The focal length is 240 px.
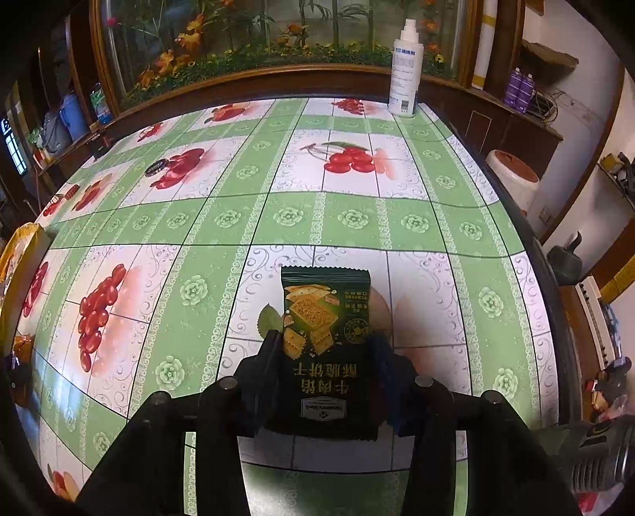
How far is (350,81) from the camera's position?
0.804 meters

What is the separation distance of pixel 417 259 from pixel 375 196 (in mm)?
70

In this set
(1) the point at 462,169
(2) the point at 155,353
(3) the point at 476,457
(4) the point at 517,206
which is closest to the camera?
(3) the point at 476,457

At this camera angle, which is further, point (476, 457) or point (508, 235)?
point (508, 235)

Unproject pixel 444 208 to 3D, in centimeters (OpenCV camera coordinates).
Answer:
(10.6, -5.7, 19.1)

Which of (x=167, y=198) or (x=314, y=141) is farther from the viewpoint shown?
(x=314, y=141)

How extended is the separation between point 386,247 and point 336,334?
0.260 feet

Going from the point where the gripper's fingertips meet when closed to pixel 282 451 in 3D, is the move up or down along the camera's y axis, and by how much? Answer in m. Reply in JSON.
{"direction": "down", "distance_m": 0.050}

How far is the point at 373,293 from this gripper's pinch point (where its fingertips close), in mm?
41

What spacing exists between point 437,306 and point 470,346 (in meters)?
0.033

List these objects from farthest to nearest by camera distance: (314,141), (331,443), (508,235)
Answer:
(314,141), (508,235), (331,443)

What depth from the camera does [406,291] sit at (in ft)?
0.477

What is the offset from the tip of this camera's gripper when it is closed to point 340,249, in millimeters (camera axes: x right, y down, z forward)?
(10, -52, 34)

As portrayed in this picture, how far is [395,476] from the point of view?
0.085m

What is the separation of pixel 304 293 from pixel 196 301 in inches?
2.97

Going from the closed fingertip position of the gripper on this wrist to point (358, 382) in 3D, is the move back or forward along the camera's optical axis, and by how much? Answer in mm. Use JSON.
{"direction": "back", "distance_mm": 24}

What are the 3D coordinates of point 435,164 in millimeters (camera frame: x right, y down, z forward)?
(125, -121, 234)

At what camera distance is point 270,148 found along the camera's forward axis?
25.0 cm

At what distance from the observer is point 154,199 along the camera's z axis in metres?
0.209

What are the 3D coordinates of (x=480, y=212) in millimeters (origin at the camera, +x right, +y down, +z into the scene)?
(144, -56, 188)

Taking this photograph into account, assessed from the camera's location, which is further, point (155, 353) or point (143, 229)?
point (143, 229)

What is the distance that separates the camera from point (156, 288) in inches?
5.79

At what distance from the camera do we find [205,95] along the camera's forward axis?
0.810 meters

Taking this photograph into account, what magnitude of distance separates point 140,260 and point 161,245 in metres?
0.023

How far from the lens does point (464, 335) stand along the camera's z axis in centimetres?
12.8

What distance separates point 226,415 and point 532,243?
23.8cm

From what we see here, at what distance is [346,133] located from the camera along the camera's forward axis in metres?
0.272
